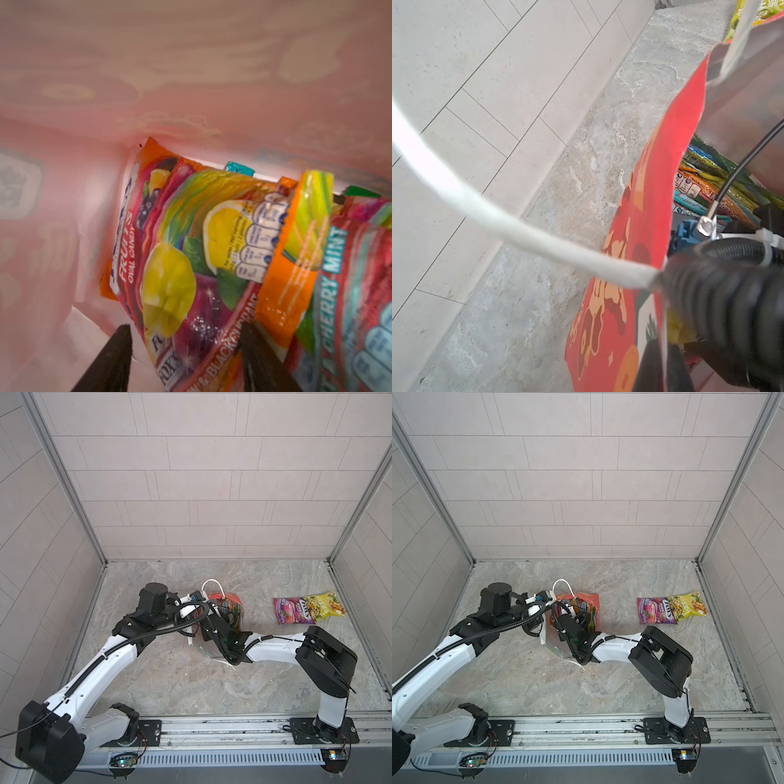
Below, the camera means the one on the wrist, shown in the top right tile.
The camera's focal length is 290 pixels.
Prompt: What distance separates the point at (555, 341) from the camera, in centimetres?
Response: 41.0 cm

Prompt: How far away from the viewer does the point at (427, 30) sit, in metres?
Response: 0.476 m

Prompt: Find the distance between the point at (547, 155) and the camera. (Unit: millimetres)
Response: 639 mm

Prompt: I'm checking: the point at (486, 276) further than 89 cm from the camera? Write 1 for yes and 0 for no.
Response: 0

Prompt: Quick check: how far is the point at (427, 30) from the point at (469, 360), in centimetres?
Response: 45.1 cm

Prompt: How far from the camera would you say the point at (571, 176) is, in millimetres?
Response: 567 mm

